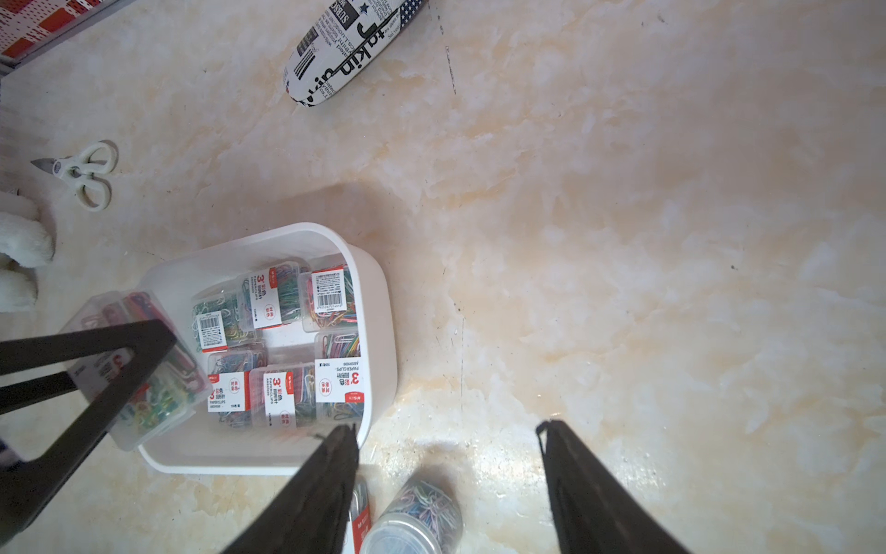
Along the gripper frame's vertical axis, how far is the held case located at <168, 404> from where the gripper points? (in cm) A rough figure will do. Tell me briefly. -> The gripper should go 5 cm down.
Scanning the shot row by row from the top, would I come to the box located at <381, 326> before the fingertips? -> Yes.
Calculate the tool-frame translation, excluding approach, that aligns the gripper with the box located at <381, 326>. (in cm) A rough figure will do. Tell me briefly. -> The gripper should go 5 cm left and 5 cm down.
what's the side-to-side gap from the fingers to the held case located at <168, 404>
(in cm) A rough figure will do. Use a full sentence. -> The lateral offset of the held case located at <168, 404> from the gripper fingertips is 15 cm left.
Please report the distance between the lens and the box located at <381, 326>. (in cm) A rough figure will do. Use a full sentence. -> The box located at <381, 326> lies at roughly 24 cm from the camera.
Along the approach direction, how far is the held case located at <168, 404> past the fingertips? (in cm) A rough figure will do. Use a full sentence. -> Only counting the approach direction, the held case located at <168, 404> is forward of the fingertip plane by 6 cm.
